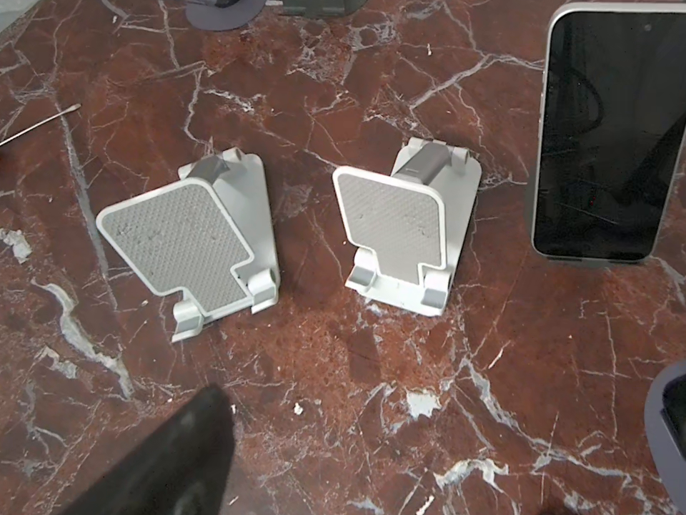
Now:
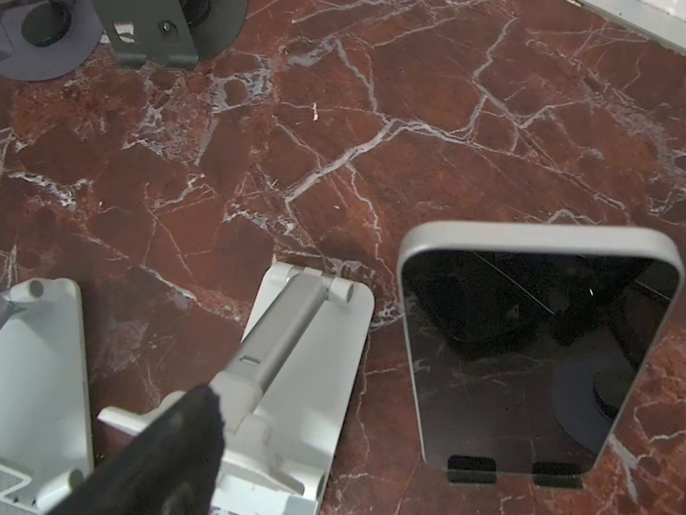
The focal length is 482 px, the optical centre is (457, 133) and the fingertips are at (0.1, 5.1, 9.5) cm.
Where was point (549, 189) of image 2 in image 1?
[607, 99]
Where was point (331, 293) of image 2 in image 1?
[453, 156]
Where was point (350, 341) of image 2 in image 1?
[464, 196]
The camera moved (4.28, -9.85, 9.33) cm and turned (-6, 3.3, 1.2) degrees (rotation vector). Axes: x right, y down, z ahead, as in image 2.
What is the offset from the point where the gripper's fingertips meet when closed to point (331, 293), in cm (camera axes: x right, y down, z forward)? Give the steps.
Same point in image 1: (453, 156)
Lens distortion: small
With the camera's turn undone = (453, 156) rotated by (6, -3.3, -1.2) degrees = (425, 106)
Parallax in y = 106 - 293 = -187 px
Pixels from centre = 106 - 133 = -27 px
Depth = (focal length · move down - pixels from centre · move ahead) / parallax = (482 · (-9.85) - (-27) · 9.33) / (-187) = (-4747.7 - (-251.91)) / (-187) = -4495.79 / (-187) = 24.0 cm
Right of the camera ≈ -6.3 cm
Down from the camera ≈ 7.5 cm
Offset = (right, down, depth) - fingertips = (-6.3, 7.5, 24.0) - (0.1, 5.1, 9.5) = (-6.4, 2.4, 14.5) cm
Is that point where the fingertips would close? no
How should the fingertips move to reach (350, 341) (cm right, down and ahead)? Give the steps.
Same point in image 1: (464, 196)
Lens distortion: small
With the camera's turn undone = (464, 196) rotated by (6, -3.3, -1.2) degrees = (437, 145)
Parallax in y = 145 - 341 = -196 px
Pixels from centre = 145 - 133 = 12 px
Depth = (focal length · move down - pixels from centre · move ahead) / parallax = (482 · (-9.85) - 12 · 9.33) / (-196) = (-4747.7 - 111.96) / (-196) = -4859.66 / (-196) = 24.8 cm
Right of the camera ≈ -5.5 cm
Down from the camera ≈ 10.0 cm
Offset = (right, down, depth) - fingertips = (-5.5, 10.0, 24.8) - (0.1, 5.1, 9.5) = (-5.6, 4.9, 15.3) cm
Is that point where the fingertips would close? no
